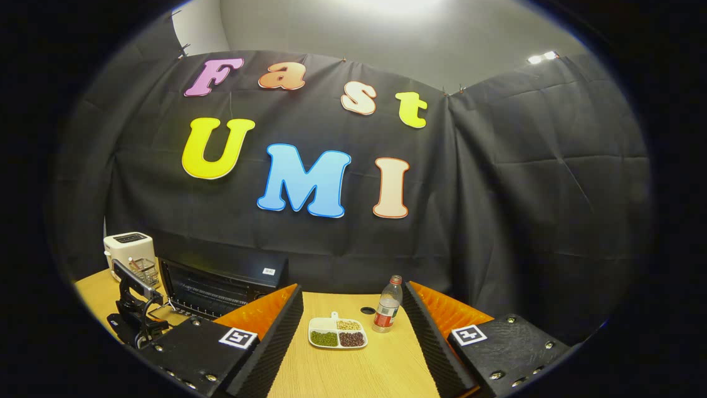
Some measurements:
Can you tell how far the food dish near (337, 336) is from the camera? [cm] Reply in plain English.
39.1 cm.
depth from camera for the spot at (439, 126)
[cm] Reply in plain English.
Approximately 96.3 cm.
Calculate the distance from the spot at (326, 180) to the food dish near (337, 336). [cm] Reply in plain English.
roughly 59.1 cm
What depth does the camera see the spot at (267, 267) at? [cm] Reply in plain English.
Depth: 44.3 cm.
